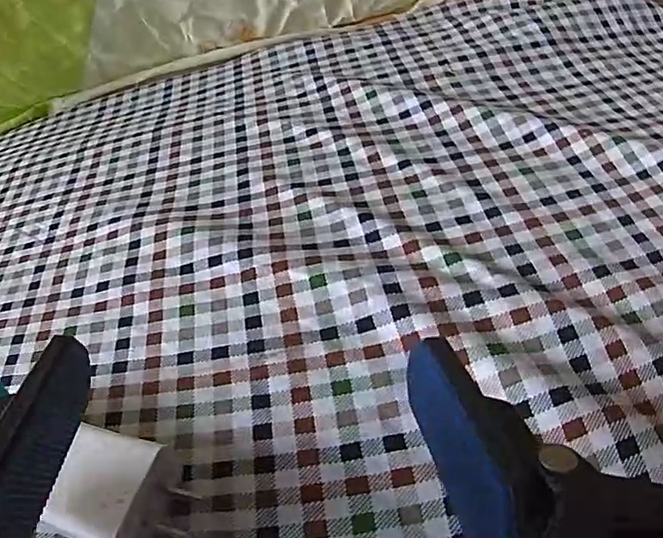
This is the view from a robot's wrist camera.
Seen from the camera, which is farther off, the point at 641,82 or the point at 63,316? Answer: The point at 641,82
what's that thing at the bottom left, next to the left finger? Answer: It's a white, blocky object with metal prongs, which looks like a plug-in charger.
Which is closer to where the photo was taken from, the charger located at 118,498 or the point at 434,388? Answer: The point at 434,388
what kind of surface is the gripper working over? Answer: Wrinkled checkered cloth
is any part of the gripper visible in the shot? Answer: Yes, both fingers
